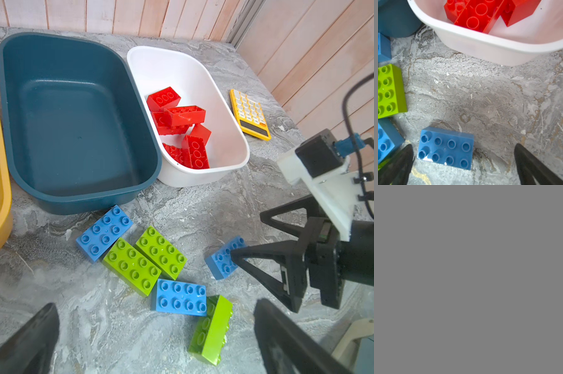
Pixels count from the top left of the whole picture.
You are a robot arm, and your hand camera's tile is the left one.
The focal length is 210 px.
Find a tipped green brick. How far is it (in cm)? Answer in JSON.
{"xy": [209, 330], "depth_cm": 22.7}
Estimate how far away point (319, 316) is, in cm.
32.2
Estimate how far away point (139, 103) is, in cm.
29.6
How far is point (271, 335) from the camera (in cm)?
8.1
